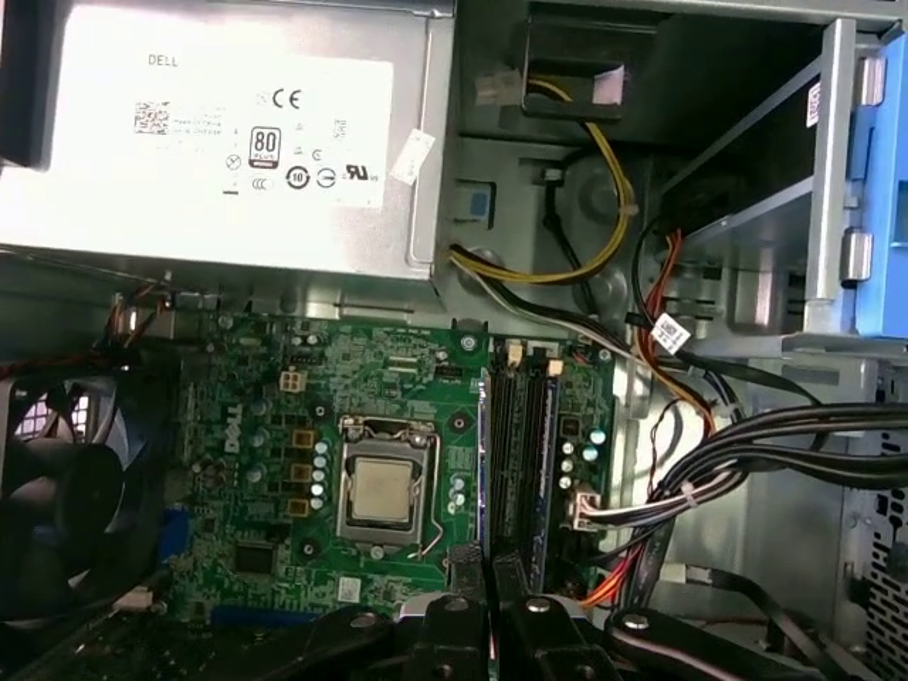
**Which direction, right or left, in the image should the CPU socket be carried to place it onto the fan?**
Left

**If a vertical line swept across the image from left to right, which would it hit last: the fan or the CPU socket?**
The CPU socket

